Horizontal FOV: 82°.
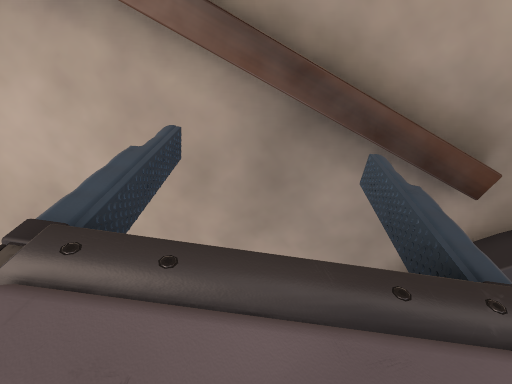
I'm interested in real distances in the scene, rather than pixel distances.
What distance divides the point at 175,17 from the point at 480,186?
0.959 ft

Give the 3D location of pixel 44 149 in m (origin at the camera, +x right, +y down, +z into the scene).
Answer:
(-0.218, -0.044, 0.303)

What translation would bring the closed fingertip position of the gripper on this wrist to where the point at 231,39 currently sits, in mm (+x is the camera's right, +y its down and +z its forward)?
(-30, -88, 13)

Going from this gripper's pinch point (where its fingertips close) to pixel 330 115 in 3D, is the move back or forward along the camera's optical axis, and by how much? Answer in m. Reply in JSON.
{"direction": "forward", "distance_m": 0.035}

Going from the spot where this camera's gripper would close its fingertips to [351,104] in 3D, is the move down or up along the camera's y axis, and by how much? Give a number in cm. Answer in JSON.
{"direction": "up", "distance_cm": 4.5}

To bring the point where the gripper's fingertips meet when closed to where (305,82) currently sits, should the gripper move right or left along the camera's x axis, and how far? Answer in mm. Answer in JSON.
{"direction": "right", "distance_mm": 27}

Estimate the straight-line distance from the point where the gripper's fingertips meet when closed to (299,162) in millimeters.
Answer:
94

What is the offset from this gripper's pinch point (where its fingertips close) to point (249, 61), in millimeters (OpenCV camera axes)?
(-17, -75, 19)

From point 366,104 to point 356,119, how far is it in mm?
14

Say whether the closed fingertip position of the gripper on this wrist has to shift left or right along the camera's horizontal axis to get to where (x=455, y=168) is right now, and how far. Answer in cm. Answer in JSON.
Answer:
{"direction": "right", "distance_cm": 16.3}

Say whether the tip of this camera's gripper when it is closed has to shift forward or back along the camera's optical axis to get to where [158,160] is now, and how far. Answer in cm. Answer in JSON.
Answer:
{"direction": "back", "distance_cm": 4.5}

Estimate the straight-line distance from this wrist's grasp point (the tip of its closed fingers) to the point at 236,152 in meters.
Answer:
0.094

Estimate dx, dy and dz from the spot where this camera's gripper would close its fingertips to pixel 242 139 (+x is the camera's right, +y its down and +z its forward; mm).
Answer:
(-25, -26, 80)

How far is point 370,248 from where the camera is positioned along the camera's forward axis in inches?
13.45

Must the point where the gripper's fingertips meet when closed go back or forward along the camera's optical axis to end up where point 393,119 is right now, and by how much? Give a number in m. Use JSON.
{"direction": "forward", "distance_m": 0.034}

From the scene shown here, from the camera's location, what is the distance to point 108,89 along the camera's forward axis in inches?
10.66

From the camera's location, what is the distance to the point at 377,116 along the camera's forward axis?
240 mm

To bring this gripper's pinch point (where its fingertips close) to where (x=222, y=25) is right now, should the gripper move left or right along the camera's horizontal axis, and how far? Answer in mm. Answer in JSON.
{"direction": "left", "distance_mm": 37}

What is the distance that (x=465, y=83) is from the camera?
0.252 meters
